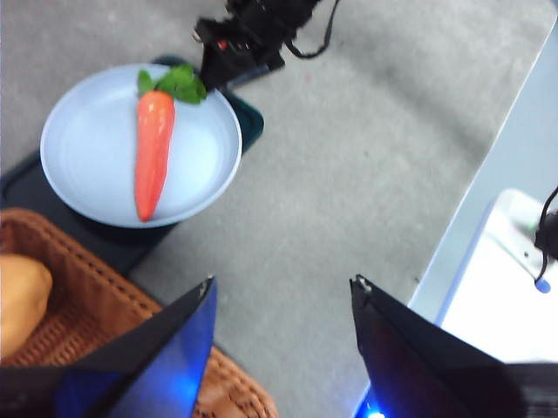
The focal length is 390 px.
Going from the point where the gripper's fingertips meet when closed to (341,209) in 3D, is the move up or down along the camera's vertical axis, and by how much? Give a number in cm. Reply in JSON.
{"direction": "up", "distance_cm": 2.7}

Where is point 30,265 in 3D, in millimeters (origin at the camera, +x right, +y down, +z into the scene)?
(-203, 44, 317)

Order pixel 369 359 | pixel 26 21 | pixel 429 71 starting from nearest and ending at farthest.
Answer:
pixel 369 359 < pixel 26 21 < pixel 429 71

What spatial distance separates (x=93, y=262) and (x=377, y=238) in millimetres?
289

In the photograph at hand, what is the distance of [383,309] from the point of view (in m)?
0.092

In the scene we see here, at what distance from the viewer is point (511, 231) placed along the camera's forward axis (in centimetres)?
48.1

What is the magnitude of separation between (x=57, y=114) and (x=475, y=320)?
0.494 metres

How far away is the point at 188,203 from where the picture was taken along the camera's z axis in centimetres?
41.7

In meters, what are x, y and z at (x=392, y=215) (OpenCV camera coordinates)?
(0.126, 0.007, 0.466)

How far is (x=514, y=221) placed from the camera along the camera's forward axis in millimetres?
488

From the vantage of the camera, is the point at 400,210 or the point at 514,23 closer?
the point at 400,210

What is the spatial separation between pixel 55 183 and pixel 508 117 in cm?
57.9

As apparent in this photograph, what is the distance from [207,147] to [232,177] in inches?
2.25

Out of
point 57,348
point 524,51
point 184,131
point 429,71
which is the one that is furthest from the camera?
point 524,51

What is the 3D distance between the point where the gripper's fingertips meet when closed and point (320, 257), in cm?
29.8

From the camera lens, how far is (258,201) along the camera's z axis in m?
0.444

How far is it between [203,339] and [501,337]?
0.417 m

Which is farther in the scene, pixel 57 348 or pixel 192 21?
pixel 192 21

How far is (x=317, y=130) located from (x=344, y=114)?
0.048 meters

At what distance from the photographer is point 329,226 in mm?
445

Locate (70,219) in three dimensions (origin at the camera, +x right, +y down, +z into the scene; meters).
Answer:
(-0.213, 0.009, 0.394)

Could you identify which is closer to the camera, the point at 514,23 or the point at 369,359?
the point at 369,359

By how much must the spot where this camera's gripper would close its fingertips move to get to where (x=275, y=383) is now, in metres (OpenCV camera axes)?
(-0.009, 0.130, 0.226)

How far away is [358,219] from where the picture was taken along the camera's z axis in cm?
45.5

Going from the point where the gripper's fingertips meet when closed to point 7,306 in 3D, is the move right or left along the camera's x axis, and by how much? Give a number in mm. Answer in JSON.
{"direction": "left", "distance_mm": 207}

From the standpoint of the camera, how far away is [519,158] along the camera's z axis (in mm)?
538

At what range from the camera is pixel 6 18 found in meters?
0.499
